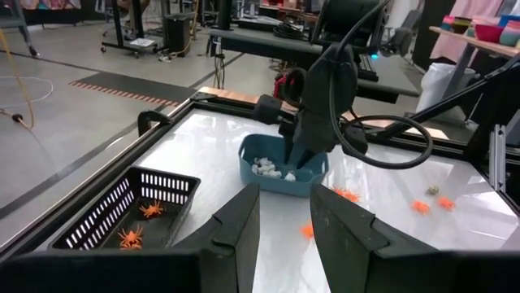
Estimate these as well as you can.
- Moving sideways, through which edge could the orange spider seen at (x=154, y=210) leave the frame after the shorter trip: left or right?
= left
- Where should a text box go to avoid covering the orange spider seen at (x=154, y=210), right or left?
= right
